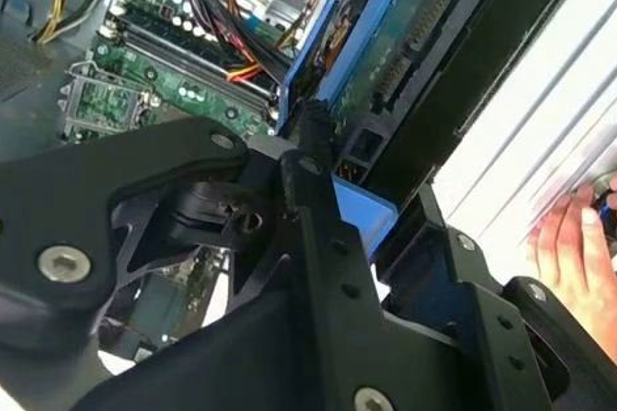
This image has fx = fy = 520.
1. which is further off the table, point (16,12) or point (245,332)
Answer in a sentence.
Of point (16,12) and point (245,332), point (245,332) is higher.
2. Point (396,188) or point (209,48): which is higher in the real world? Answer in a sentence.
Of point (396,188) and point (209,48), point (396,188) is higher.
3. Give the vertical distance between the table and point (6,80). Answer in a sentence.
Point (6,80) is 98 mm above the table.
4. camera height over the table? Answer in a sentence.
The camera is 441 mm above the table.
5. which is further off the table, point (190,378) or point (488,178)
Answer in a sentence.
The one that's higher is point (190,378).
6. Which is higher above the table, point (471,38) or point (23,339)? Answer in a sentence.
Of point (471,38) and point (23,339), point (23,339) is higher.
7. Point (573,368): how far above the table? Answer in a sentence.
Measured up from the table, point (573,368) is at 369 mm.
